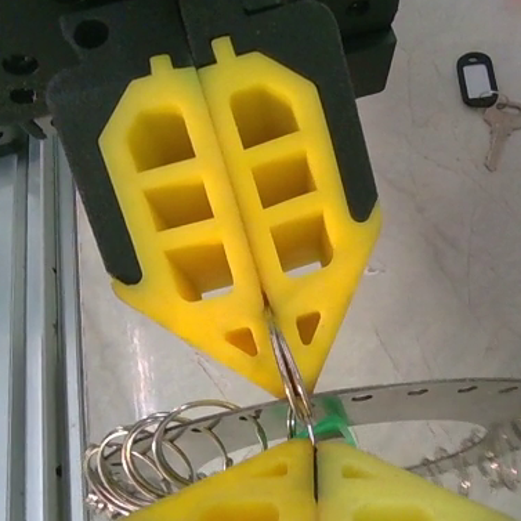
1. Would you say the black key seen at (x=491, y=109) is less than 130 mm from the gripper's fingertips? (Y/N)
N
